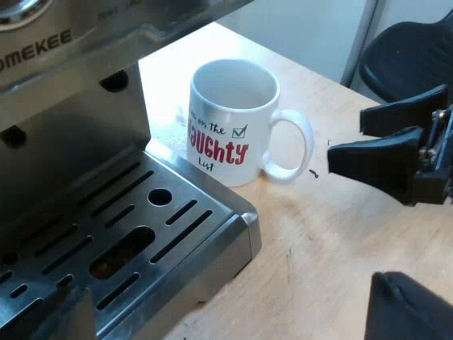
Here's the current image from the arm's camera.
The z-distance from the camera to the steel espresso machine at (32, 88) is 17.0 centimeters.
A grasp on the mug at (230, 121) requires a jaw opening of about 10.8 centimeters.
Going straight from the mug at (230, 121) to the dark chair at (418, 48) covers 80.4 centimeters.
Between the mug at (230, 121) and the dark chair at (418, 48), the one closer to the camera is the mug.
